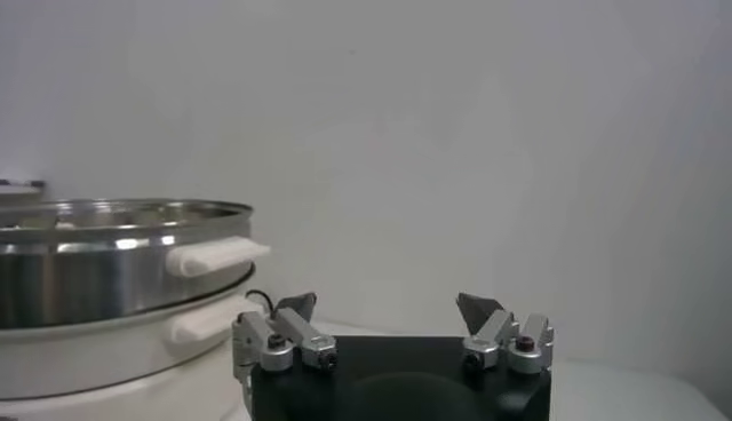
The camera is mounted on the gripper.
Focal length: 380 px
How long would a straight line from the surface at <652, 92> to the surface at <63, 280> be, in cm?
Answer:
65.9 centimetres
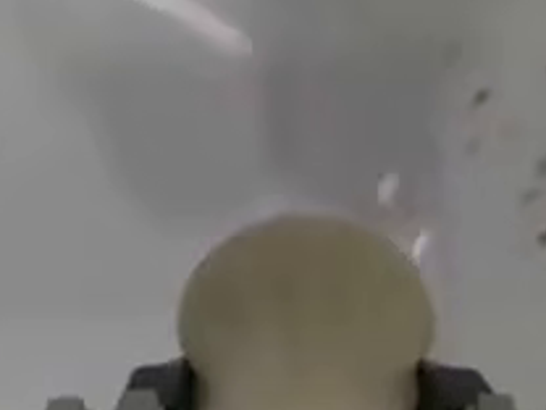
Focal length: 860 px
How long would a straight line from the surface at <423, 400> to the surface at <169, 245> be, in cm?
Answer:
15.5 centimetres
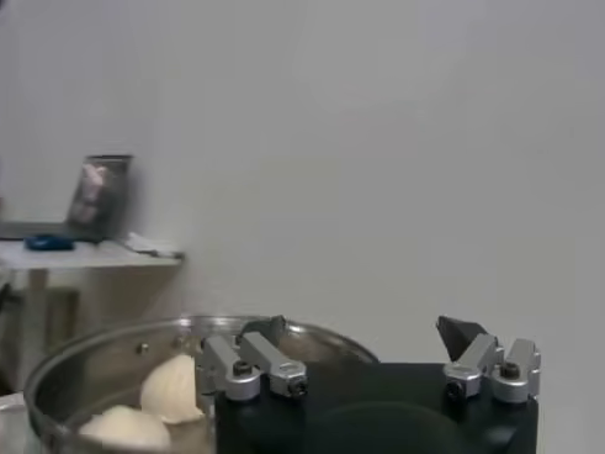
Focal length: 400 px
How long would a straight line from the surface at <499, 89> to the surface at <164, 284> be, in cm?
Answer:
91.9 centimetres
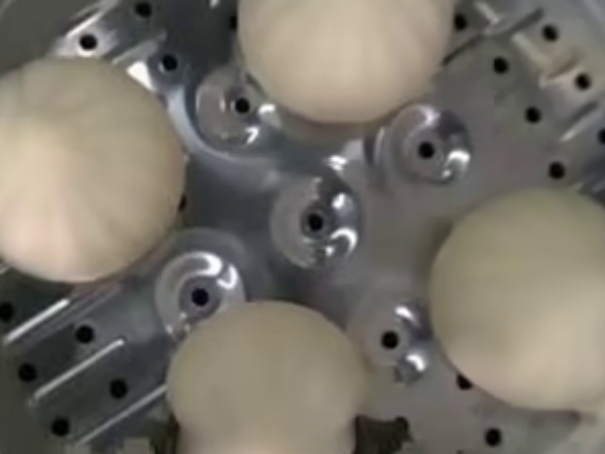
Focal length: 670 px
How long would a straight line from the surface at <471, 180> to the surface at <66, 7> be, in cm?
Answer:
16.2 centimetres
